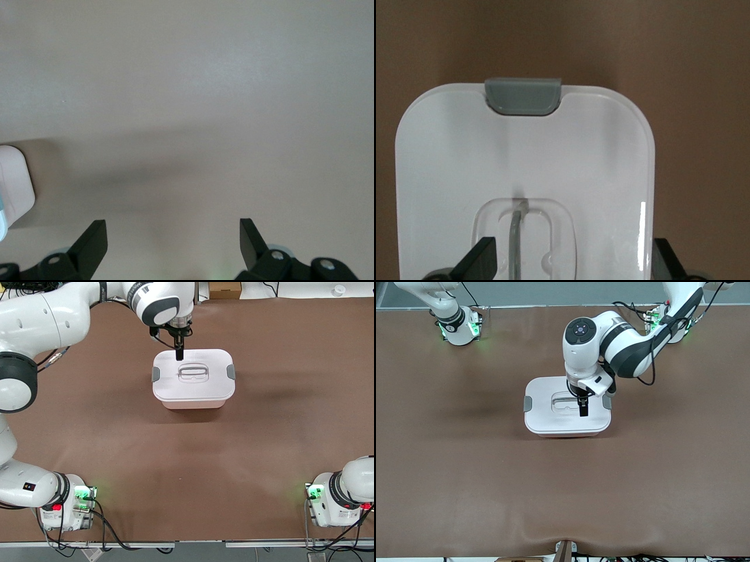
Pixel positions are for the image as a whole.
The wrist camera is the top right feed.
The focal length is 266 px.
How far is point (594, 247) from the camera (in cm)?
24.8
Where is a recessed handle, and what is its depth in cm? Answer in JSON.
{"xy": [518, 258], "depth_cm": 24.2}
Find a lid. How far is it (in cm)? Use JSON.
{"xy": [574, 150], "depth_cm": 23.5}
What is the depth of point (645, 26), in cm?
37.9
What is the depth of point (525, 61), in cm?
37.8
